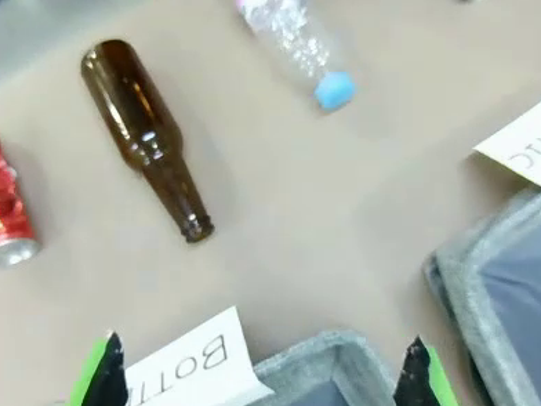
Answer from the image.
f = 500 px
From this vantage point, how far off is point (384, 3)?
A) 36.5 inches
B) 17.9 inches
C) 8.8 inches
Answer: B)
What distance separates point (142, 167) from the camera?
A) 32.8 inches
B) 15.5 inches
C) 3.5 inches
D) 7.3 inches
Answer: B)
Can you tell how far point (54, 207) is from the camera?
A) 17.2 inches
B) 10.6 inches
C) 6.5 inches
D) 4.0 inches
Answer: A)
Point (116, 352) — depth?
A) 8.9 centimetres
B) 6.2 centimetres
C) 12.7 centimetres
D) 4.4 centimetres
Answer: C)
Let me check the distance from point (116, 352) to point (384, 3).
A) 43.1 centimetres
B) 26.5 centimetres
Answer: A)
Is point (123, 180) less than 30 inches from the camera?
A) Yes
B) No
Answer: A)
